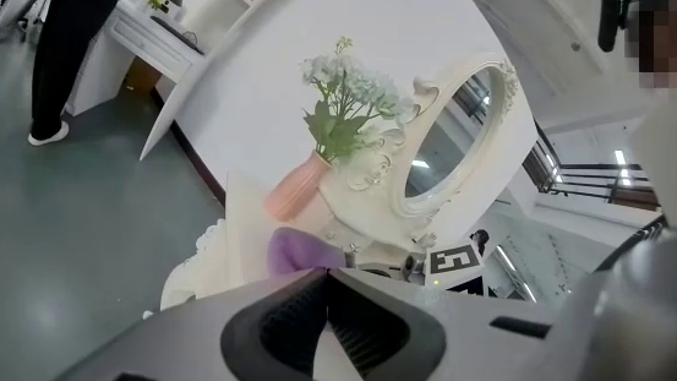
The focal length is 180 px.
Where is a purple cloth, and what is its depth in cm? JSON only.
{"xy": [293, 251], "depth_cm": 21.9}
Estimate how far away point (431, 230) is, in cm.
82.9
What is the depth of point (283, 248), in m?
0.22
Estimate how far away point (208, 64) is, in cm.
124.4
